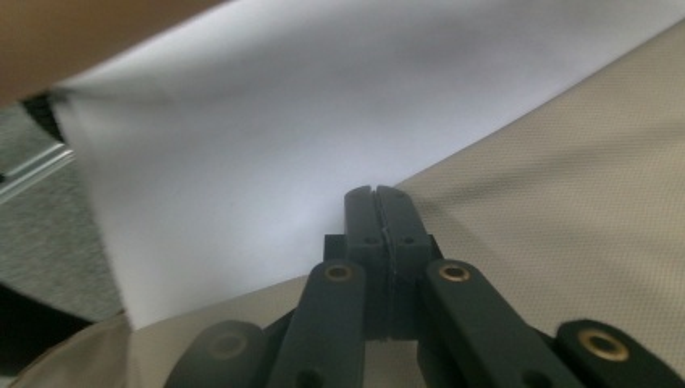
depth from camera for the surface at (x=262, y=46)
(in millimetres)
about 159 mm
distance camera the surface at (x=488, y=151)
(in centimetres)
about 11.9 cm
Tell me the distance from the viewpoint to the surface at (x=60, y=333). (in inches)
about 9.3 in
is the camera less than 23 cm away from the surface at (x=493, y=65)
yes
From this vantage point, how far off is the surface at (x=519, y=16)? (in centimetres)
about 15.4 cm
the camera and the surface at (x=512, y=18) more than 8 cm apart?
yes
